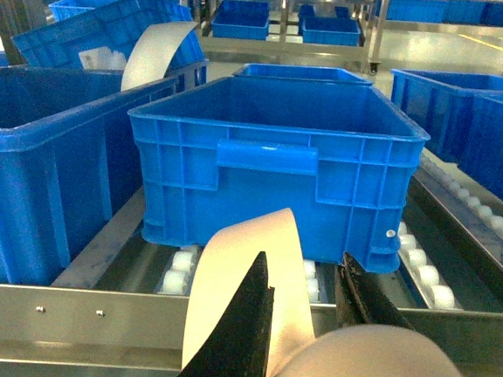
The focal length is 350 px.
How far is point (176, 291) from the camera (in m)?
0.373
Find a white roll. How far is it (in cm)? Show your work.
Position in the image: (442, 296)
Opposite edges: (430, 299), (453, 295)
Size in pixels = sqrt((453 - 430)^2 + (299 - 295)^2) = 23 px
Physical size: about 2.5 cm
Depth = focal length * physical size / size in pixels = 350 * 2.5 / 23 = 38.0 cm
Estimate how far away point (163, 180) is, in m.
0.389
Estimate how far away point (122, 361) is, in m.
0.348
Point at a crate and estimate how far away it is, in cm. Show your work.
Position in the image: (245, 147)
Opposite edges: (140, 148), (408, 183)
Size in pixels = sqrt((408 - 140)^2 + (183 - 148)^2) = 270 px
Physical size: about 28.7 cm
Depth = focal length * physical size / size in pixels = 350 * 28.7 / 270 = 37.2 cm
